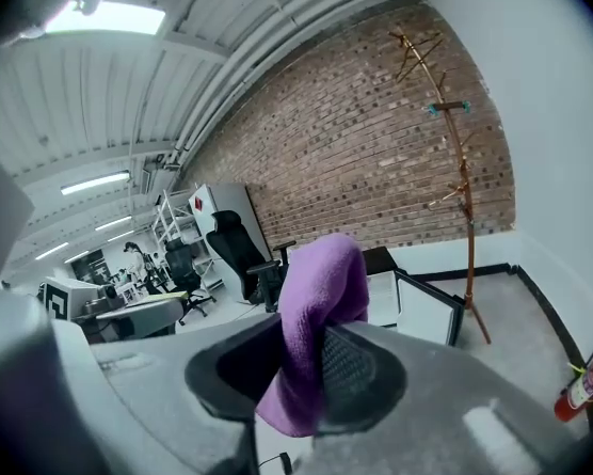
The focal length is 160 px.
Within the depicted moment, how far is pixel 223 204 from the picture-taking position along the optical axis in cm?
168.5

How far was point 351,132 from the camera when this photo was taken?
1.14m

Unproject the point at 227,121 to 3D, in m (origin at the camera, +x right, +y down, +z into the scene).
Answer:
(-0.936, -1.560, 1.798)

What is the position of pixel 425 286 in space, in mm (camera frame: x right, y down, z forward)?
(552, 215, 567)

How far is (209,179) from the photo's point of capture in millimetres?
2439

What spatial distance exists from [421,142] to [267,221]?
179.2 cm

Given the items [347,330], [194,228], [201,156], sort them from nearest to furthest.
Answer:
1. [347,330]
2. [201,156]
3. [194,228]

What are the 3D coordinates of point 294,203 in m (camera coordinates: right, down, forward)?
(-0.018, -0.367, 1.705)

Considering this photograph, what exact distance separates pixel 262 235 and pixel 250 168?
886 mm

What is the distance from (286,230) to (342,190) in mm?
824

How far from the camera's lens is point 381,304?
926mm

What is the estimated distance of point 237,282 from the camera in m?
1.82

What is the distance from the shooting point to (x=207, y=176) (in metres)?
2.45

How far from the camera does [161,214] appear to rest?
2.68 meters

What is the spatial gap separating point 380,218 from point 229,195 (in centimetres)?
160.6

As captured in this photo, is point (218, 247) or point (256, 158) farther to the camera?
point (256, 158)

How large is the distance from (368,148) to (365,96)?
1.428 feet

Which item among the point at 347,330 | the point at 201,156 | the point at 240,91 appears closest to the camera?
the point at 347,330

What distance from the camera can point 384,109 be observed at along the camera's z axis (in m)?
0.94

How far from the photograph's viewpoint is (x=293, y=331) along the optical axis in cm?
8.6

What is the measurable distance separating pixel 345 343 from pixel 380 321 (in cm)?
116.5

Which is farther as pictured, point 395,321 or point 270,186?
point 270,186

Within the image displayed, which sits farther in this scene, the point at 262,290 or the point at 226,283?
the point at 226,283
